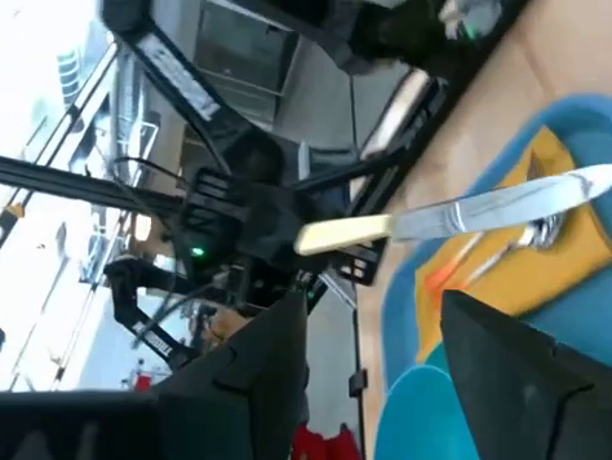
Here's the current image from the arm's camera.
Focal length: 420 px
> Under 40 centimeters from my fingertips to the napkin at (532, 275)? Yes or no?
Yes.
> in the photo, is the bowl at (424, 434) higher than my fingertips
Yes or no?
No.
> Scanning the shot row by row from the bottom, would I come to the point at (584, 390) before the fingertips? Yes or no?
Yes.
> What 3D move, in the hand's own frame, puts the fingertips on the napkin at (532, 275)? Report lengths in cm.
Right 14.4 centimeters, down 8.7 centimeters, forward 19.6 centimeters.
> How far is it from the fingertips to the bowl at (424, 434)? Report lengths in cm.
28.2 centimeters.
